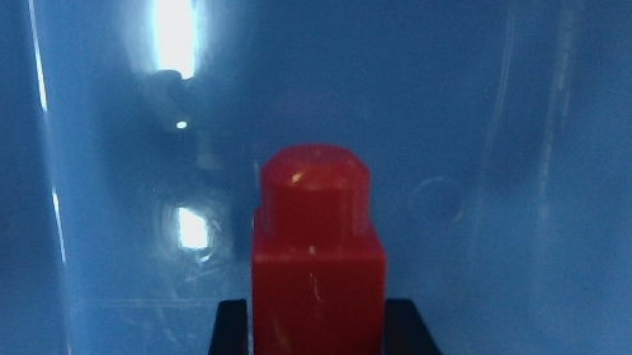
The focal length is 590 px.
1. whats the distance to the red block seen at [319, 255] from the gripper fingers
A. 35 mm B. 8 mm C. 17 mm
A.
